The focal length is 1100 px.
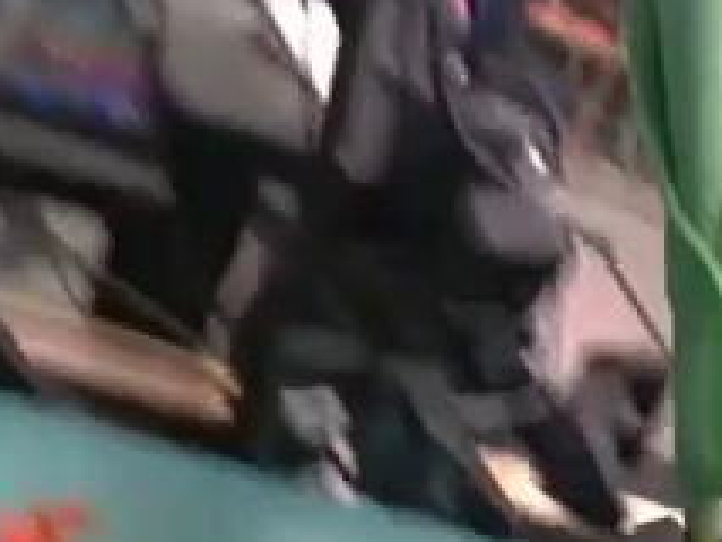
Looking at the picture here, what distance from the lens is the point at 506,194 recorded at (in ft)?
1.646

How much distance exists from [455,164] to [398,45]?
16.0 centimetres

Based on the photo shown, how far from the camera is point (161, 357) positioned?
0.818 m

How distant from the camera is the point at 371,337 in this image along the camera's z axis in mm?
541

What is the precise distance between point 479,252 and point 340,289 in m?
0.100

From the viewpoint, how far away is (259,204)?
1.009m

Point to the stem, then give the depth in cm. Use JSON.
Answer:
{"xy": [716, 82], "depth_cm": 10.3}

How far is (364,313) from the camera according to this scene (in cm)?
54.7

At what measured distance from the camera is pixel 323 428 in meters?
0.710

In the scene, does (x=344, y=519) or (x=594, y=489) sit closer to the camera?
(x=594, y=489)

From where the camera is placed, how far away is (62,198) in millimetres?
1005

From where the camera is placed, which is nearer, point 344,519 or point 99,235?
point 344,519

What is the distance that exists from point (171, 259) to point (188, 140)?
4.13 inches

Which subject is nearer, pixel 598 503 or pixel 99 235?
pixel 598 503

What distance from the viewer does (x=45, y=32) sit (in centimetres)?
120.0

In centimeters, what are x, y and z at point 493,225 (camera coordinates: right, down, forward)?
(5.8, -2.0, 48.3)

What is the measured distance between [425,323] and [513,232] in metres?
0.064

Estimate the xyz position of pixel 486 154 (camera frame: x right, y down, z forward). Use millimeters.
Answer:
(59, -54, 516)
